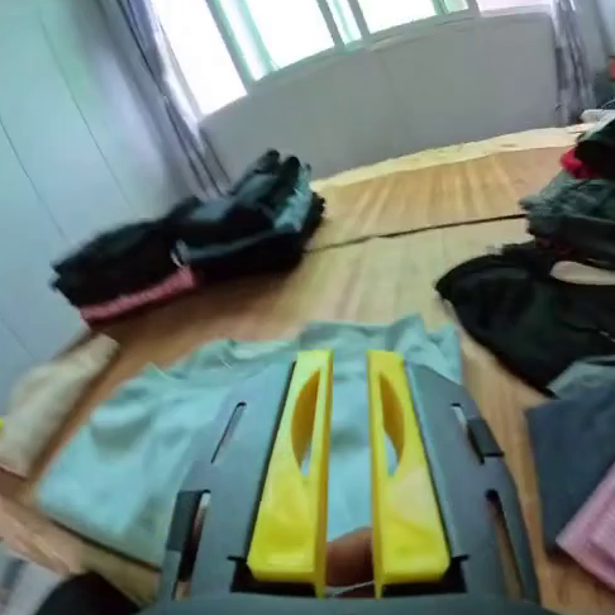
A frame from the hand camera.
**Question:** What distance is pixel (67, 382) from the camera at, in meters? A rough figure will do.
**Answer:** It's roughly 0.63 m from the lens.

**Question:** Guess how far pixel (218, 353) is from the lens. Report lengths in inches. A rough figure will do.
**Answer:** Pixel (218, 353) sits about 21 in away.

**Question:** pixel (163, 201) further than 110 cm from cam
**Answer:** yes

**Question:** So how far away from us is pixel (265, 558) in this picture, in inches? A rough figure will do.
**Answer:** Depth: 2 in.

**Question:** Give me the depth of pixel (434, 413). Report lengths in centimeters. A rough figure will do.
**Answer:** The camera is 8 cm from pixel (434, 413).

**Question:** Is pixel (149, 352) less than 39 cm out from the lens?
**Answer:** no

